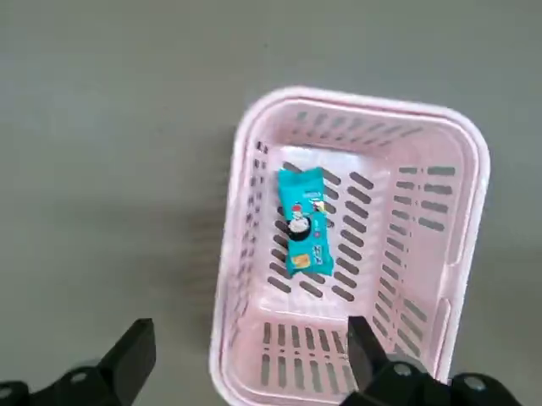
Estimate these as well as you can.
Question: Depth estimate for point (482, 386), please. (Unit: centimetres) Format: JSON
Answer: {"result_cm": 8.5}

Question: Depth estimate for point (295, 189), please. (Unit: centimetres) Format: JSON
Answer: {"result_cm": 37.5}

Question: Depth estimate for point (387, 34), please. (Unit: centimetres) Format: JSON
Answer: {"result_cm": 38.8}

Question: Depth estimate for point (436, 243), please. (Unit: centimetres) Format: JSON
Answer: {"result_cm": 29.1}

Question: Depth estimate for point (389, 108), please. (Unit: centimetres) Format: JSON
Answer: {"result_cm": 24.9}

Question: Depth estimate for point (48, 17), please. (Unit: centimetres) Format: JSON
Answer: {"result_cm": 38.6}

